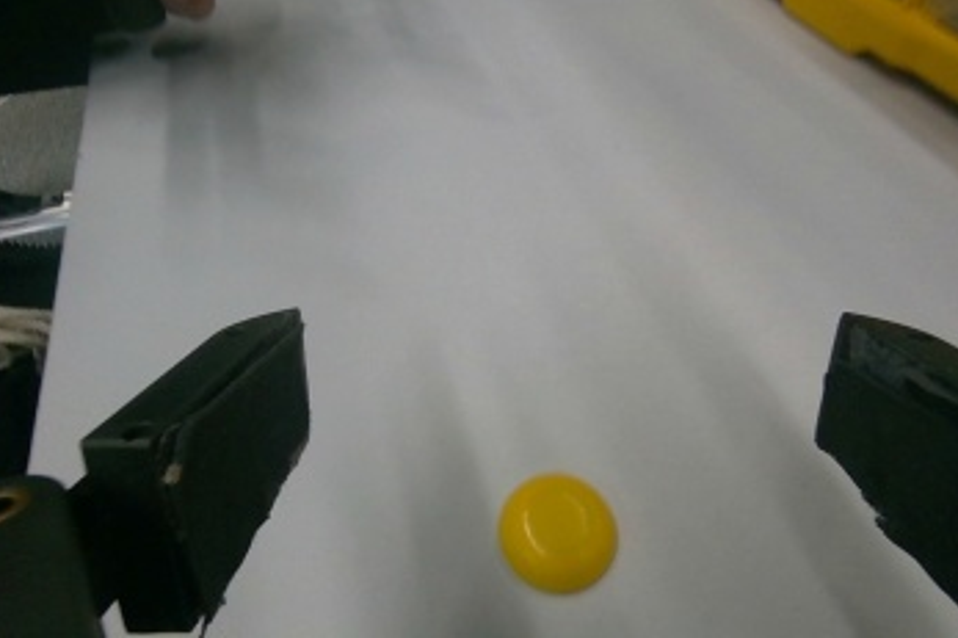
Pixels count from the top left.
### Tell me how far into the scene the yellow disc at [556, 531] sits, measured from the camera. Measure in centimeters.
~14.7 cm

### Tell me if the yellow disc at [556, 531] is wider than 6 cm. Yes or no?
no

